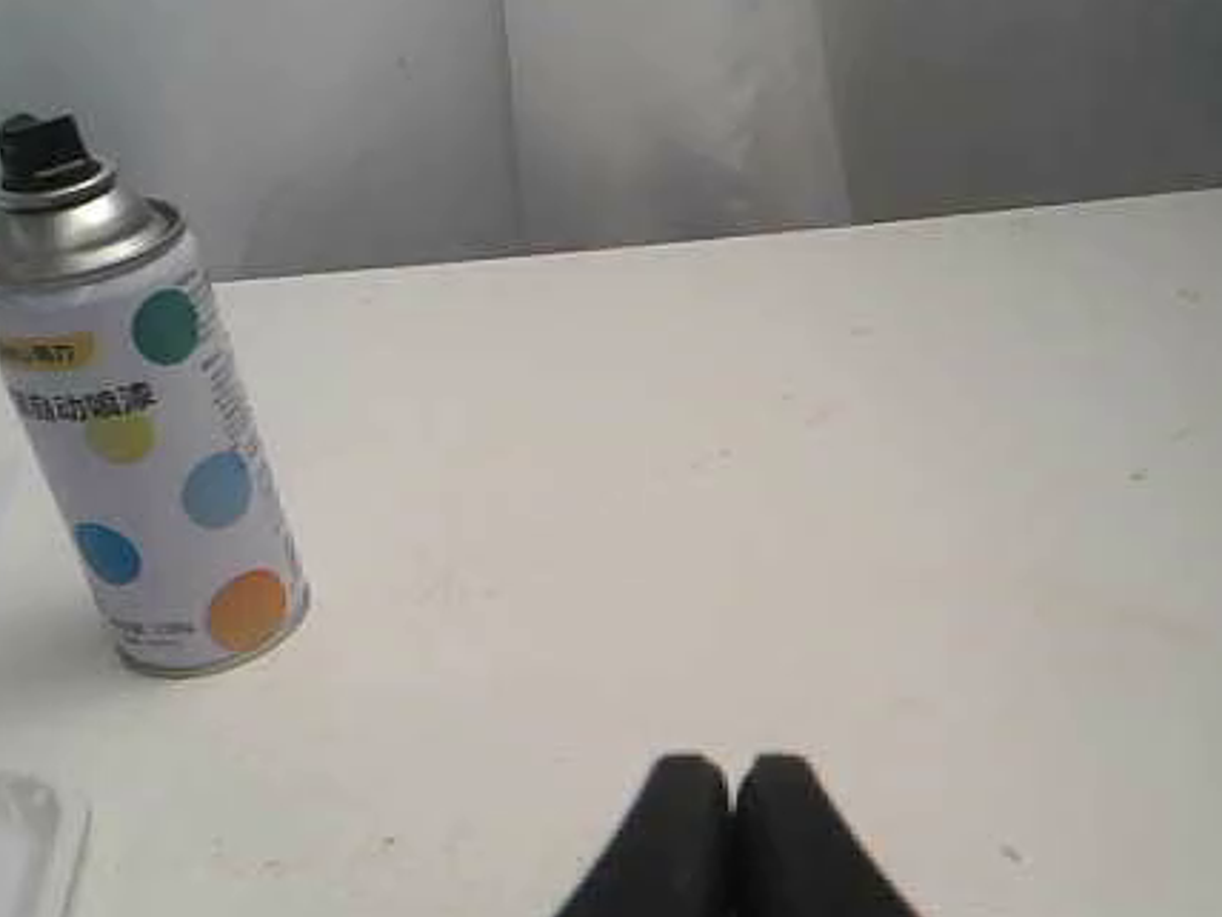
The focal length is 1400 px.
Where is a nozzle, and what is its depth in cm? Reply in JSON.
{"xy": [38, 147], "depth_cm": 37.1}
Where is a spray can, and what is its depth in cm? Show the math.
Position in the image: (144, 464)
Endpoints: (22, 116), (241, 665)
Span in the image = √((241 - 22)² + (665 - 116)²) = 591 px
Real span ≈ 17.1 cm
Distance = focal length × real span / span in the image = 1400 × 17.1 / 591 = 40.5 cm
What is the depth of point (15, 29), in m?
0.789
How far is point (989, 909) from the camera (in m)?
0.348
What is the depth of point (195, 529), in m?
0.419
